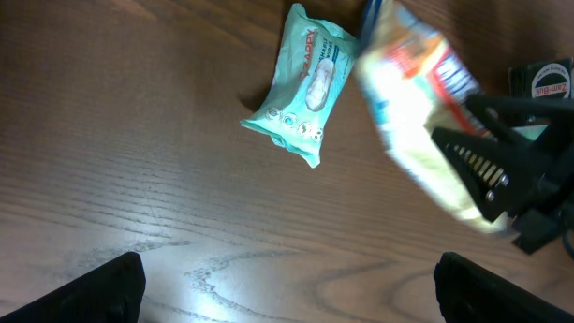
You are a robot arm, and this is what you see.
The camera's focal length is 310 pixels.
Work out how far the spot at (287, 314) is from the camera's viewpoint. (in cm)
31.5 cm.
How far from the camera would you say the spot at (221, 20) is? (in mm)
259 mm.
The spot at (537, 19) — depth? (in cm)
35.1 cm.
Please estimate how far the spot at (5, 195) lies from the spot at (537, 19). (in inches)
22.0 in.
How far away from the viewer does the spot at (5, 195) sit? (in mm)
234 mm.
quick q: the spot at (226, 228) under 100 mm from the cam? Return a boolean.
False
